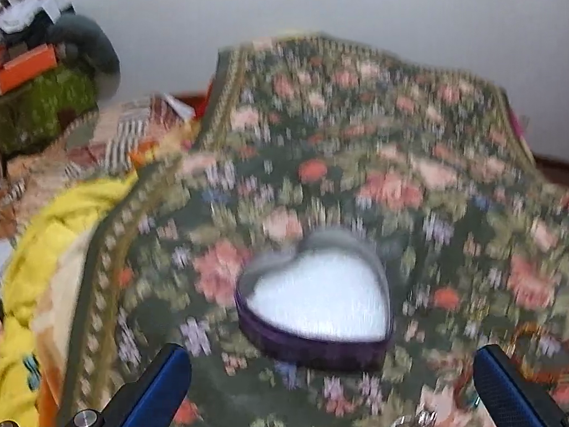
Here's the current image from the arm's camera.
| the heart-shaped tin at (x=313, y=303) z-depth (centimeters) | 21.2 |
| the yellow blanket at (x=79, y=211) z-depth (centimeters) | 34.6 |
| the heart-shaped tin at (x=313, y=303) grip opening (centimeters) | 9.4 |
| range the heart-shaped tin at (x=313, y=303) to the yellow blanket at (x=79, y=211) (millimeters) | 349 |
